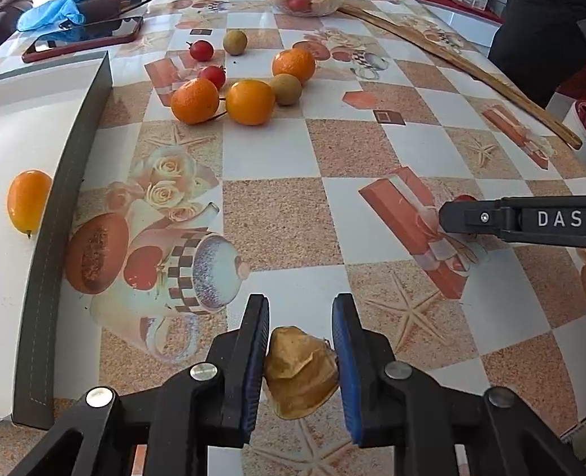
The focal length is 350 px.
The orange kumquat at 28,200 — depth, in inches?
Roughly 5.9 in from the viewpoint.
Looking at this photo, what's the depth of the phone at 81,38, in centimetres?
Roughly 31.5 cm.
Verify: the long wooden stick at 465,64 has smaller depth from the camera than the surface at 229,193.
no
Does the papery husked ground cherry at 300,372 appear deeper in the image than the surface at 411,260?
no
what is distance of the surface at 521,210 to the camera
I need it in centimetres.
Roughly 11.7 cm from the viewpoint.
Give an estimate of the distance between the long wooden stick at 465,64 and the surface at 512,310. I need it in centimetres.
Looks like 33.5 cm.
